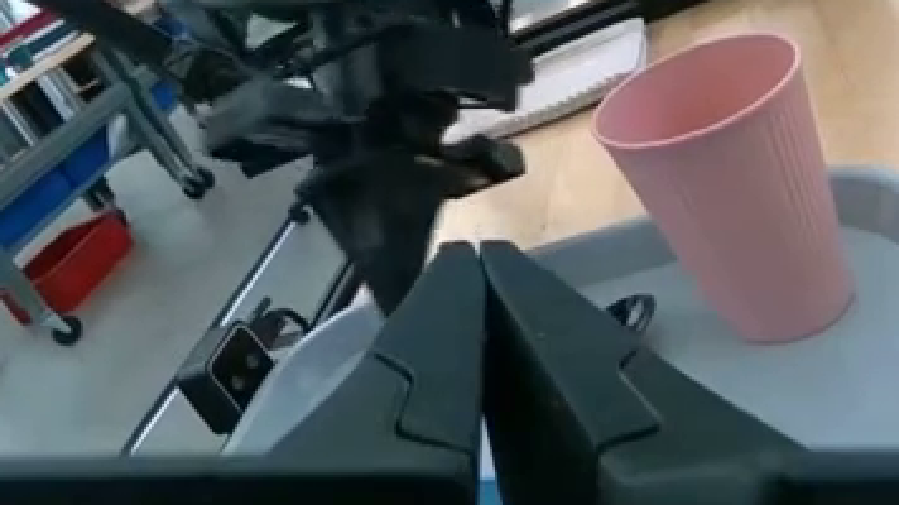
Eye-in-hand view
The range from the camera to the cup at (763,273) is 31.1 cm.
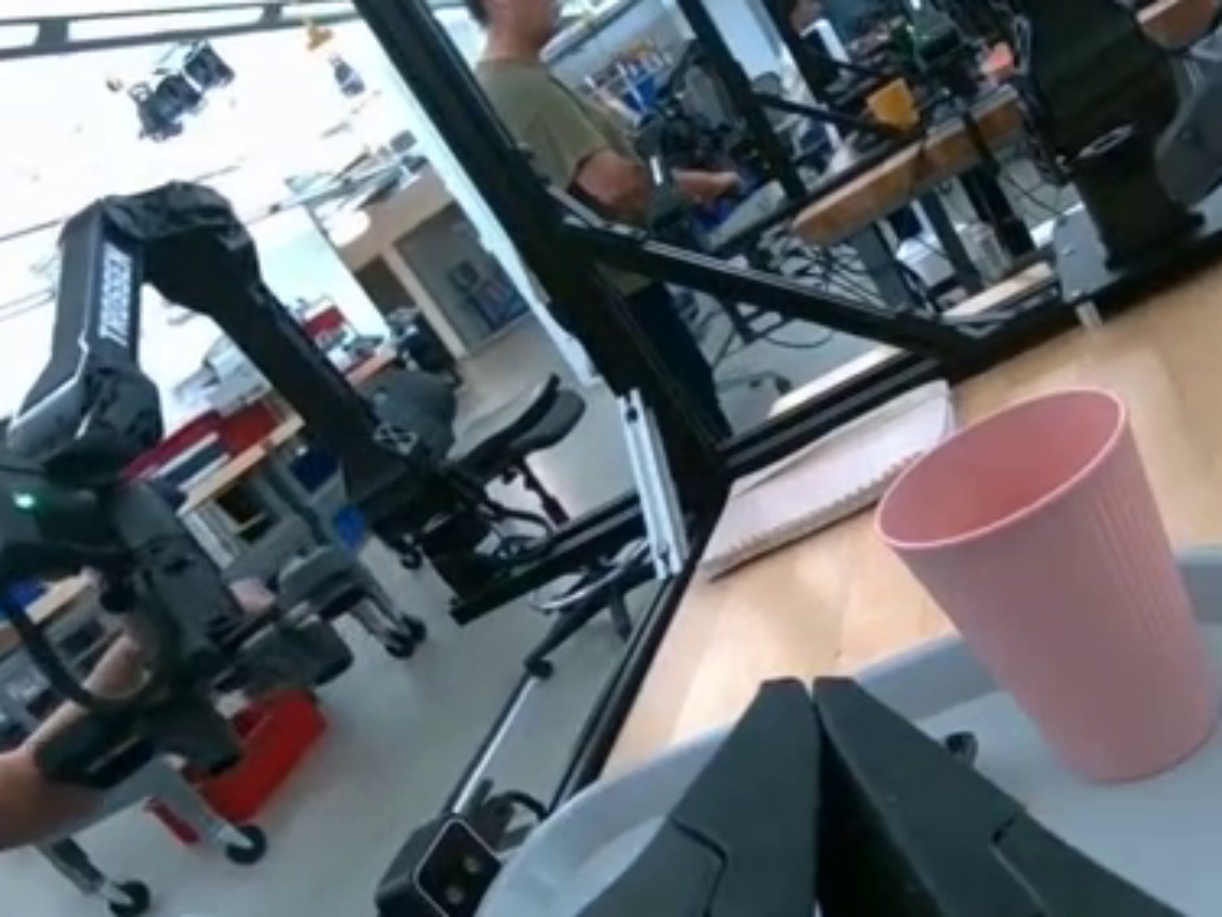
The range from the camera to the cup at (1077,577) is 29.3 cm.
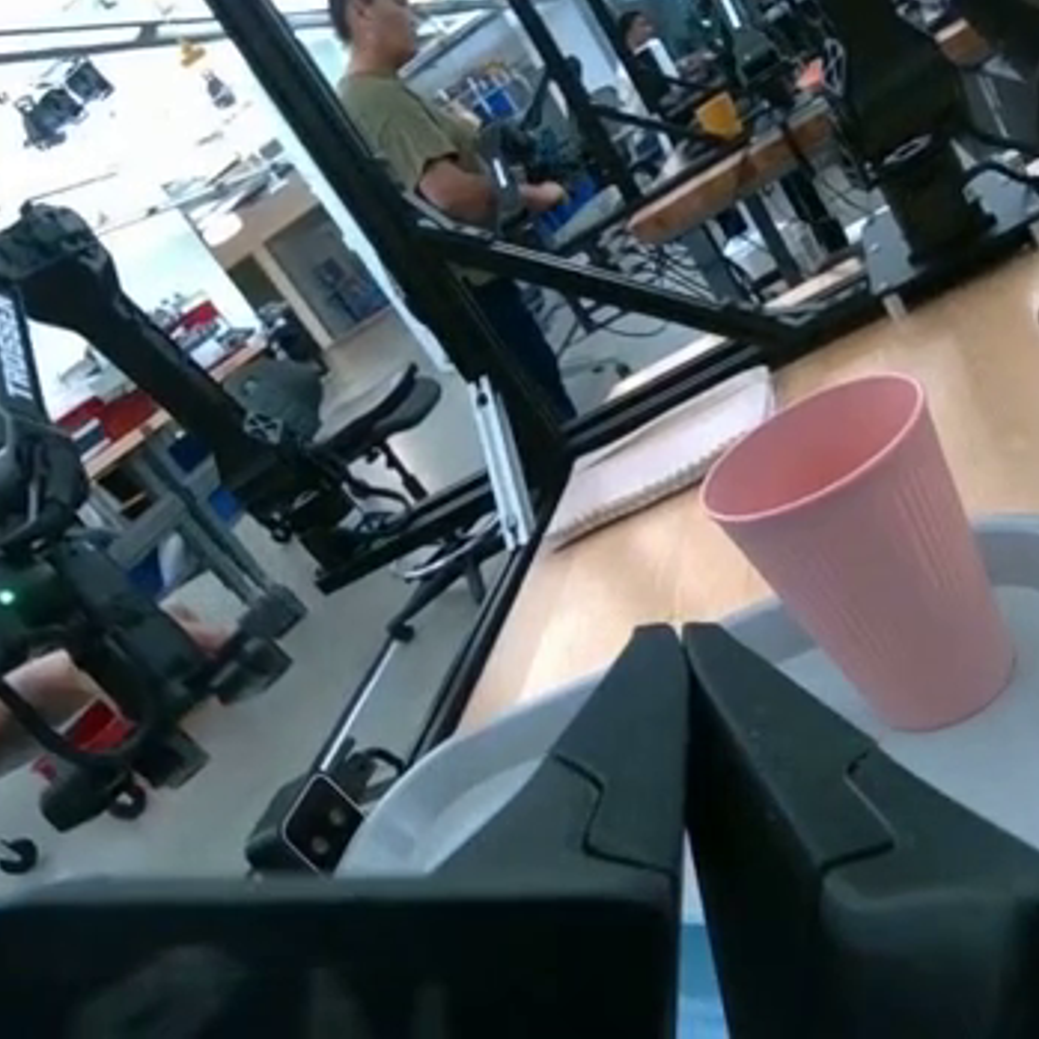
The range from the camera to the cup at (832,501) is 28.9 cm.
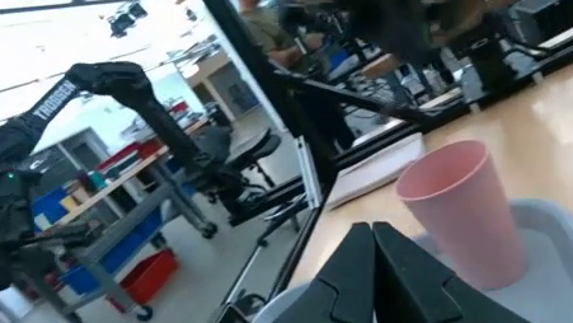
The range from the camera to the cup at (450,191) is 29.3 cm.
